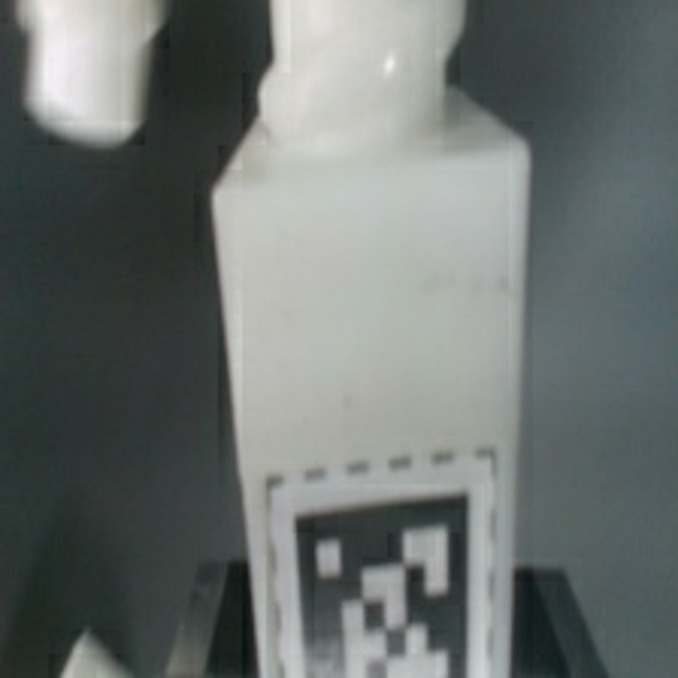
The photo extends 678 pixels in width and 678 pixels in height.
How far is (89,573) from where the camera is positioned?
154 millimetres

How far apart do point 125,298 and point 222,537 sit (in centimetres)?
5.0

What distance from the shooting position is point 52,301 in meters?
0.133

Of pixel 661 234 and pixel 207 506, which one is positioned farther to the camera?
pixel 207 506

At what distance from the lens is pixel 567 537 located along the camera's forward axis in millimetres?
147

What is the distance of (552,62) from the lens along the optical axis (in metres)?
0.116

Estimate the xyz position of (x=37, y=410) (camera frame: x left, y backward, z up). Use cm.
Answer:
(9.0, -14.1, -1.3)

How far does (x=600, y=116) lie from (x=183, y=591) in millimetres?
143

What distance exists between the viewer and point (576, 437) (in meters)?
0.139

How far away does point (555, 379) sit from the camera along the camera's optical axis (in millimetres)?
135

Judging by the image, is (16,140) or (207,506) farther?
(207,506)

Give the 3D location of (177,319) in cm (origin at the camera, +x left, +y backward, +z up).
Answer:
(4.7, -13.4, 0.2)

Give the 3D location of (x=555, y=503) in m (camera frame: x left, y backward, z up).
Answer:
(-0.064, -0.144, -0.029)

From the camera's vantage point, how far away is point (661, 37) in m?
0.114

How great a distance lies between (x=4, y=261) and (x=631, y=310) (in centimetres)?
17.1

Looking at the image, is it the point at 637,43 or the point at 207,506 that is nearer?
the point at 637,43

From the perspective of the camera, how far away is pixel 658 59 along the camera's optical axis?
0.379 ft

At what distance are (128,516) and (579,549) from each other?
0.139 meters

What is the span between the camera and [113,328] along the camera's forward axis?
5.29 inches

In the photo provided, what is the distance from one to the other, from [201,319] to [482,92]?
82mm

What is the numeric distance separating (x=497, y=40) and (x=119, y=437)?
121mm
